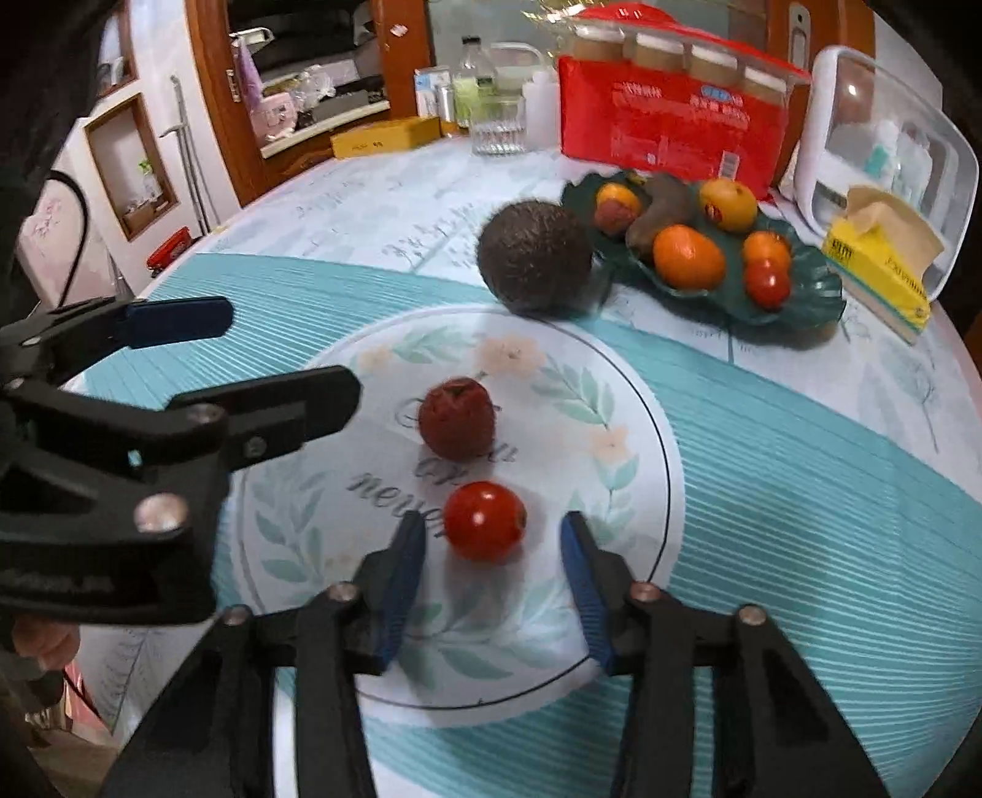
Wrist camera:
Pushing the cherry tomato near (485, 522) to the white plate near (618, 393) moves it, in depth from the camera, farther
Which way the dark red fruit near (457, 417) moves to reach the white plate near (618, 393), left or right in the image: right.
Vertical direction in the photo, the white plate near (618, 393) to the cherry tomato near (485, 522): down.
Considering only the image's vertical axis, the way the rough brown fruit near (534, 257) lies from the cherry tomato near (485, 522) is up.
